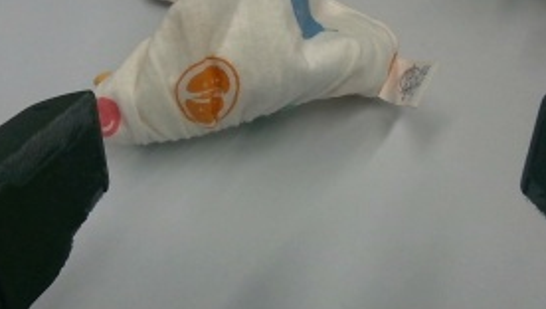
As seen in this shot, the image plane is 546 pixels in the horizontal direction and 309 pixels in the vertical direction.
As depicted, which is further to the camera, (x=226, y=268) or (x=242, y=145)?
(x=242, y=145)

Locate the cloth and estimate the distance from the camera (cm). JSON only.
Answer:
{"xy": [260, 54], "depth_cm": 14.9}

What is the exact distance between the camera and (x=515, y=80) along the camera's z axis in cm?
22.0

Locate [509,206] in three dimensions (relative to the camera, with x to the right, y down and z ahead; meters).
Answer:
(0.090, 0.020, 0.162)

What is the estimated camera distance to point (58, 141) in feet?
0.243

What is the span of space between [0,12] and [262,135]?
0.178 m

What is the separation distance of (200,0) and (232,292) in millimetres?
96

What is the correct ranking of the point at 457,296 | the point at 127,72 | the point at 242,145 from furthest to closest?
1. the point at 242,145
2. the point at 127,72
3. the point at 457,296

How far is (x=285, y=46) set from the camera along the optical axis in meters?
0.151

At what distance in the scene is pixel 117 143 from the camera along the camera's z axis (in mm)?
170

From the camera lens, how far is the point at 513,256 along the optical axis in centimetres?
14.6

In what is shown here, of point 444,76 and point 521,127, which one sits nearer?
point 521,127

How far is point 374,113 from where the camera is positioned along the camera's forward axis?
0.196 m

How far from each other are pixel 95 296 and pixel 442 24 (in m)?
0.237

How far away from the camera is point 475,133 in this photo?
189mm

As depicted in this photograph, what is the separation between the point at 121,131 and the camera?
0.162 meters

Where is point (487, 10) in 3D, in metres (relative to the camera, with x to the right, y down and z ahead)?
(0.142, -0.095, 0.274)

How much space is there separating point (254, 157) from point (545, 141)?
0.366 feet
